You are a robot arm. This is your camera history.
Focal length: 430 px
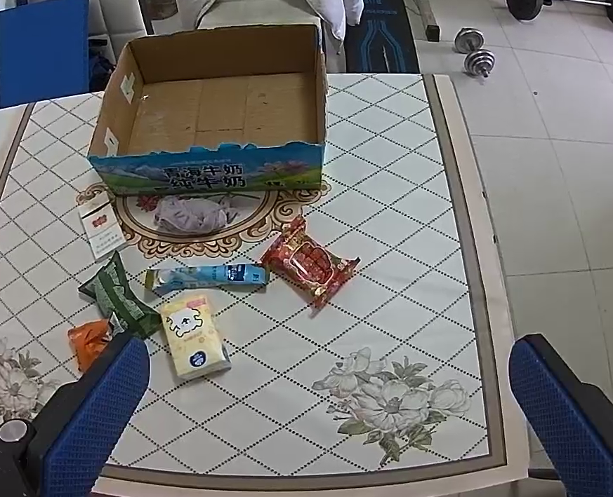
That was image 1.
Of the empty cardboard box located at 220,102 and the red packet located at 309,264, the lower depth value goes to the red packet.
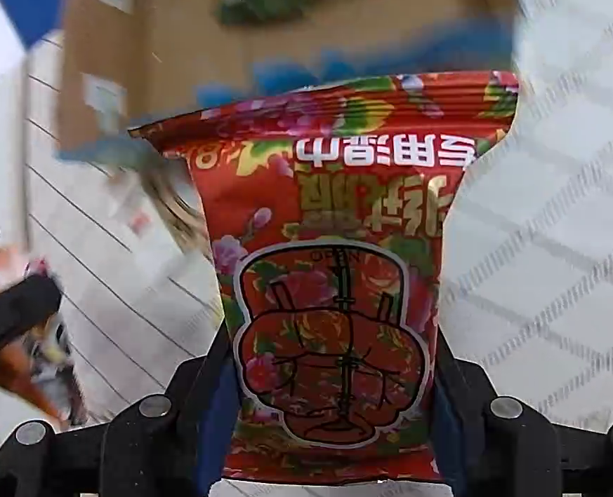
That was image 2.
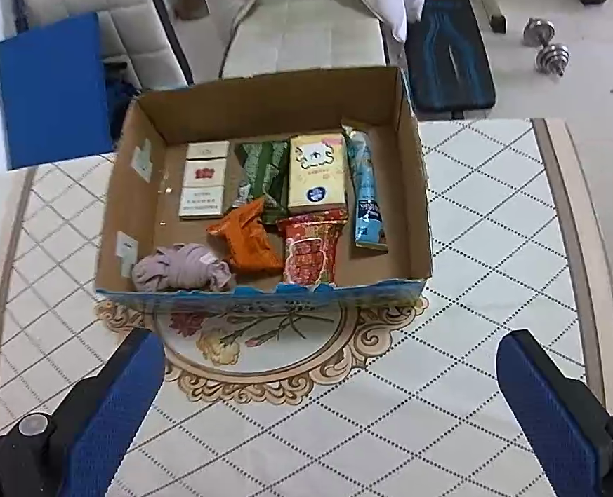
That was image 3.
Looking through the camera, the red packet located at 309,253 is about 472 mm away.
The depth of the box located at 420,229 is 416 mm.
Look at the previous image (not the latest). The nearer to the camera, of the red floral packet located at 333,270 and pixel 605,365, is the red floral packet located at 333,270.
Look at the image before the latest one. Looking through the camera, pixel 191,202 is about 402 mm away.
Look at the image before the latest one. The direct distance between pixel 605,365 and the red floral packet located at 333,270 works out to 297 mm.
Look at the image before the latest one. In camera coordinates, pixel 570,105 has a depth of 262 mm.
